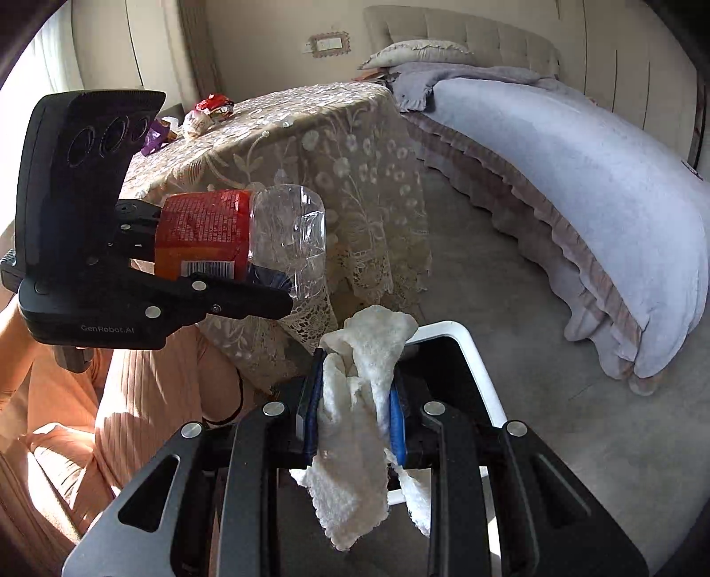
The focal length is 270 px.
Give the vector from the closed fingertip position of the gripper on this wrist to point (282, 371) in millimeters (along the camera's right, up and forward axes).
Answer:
(-130, -106, 339)

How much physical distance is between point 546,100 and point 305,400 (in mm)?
1166

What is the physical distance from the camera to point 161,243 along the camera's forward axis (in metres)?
0.120

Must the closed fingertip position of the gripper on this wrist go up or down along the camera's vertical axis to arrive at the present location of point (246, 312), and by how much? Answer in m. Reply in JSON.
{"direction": "up", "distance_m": 0.027}

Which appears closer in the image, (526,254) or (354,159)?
(354,159)

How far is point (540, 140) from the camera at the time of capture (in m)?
0.513

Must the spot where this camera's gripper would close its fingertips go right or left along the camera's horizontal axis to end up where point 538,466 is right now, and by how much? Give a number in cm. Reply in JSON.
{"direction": "right", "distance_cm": 4.7}

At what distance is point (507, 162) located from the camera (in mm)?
683

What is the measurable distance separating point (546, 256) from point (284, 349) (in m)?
0.752

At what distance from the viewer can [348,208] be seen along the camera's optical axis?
1.081 feet

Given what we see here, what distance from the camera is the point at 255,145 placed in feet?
0.749

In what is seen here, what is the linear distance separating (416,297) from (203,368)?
545mm

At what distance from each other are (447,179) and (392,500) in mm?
1315

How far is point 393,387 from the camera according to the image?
9.1 cm

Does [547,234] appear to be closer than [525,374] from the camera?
No

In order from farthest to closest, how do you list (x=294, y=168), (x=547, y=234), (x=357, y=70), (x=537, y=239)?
(x=357, y=70), (x=537, y=239), (x=547, y=234), (x=294, y=168)

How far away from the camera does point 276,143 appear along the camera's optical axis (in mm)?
240

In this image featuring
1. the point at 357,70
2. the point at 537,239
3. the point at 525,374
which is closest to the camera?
the point at 525,374

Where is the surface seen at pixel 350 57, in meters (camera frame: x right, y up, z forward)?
(-0.024, 1.681, 1.418)

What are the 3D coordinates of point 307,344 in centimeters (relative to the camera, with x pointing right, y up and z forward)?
(-6.9, -7.7, 39.5)

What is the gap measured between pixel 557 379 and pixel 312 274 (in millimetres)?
689

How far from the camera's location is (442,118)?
0.966m

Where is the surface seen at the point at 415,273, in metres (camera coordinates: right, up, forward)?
(0.144, 0.044, 0.624)

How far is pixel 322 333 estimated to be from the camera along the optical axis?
389 mm

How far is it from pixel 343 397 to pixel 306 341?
0.312 metres

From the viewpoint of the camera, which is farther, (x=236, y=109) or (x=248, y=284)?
(x=236, y=109)

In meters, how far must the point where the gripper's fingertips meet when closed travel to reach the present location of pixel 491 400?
0.232
